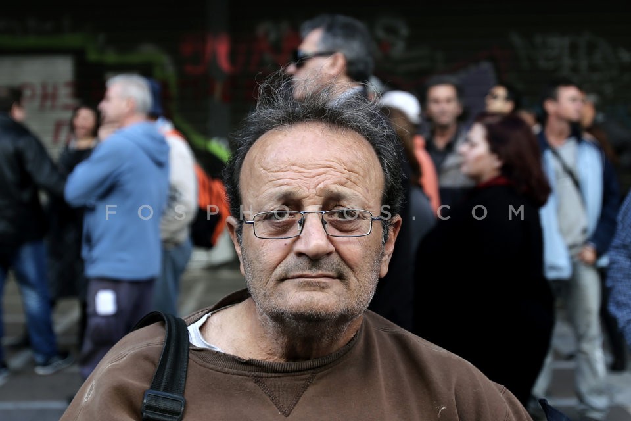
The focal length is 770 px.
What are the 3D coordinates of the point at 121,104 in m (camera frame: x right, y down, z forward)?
(-1.13, -0.62, 4.50)

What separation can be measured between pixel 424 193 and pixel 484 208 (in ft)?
2.99

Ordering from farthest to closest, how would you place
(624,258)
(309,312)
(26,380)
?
(26,380)
(624,258)
(309,312)

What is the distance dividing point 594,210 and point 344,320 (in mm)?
3561

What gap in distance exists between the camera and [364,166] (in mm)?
1887

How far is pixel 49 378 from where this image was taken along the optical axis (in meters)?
5.49

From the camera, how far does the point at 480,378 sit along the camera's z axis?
1.86 meters

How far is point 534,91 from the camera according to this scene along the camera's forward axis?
31.8 feet

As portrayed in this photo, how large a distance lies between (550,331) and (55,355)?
3849 mm

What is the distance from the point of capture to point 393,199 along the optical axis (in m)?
2.03

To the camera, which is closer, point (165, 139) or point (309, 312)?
point (309, 312)

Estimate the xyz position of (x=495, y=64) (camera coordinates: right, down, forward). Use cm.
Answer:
(226, -183, 967)

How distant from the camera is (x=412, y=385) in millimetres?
1802

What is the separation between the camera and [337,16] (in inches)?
136

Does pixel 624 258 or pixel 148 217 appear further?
pixel 148 217

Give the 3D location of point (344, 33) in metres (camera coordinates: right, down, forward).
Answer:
(0.12, -0.77, 3.37)

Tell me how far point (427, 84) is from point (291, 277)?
515 centimetres

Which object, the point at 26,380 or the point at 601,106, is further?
the point at 601,106

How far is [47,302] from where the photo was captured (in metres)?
5.60

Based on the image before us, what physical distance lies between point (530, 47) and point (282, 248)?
8586 mm

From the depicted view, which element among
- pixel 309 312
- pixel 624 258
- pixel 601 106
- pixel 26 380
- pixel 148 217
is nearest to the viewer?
pixel 309 312

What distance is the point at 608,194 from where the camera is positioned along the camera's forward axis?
4949mm

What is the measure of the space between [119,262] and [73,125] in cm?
247
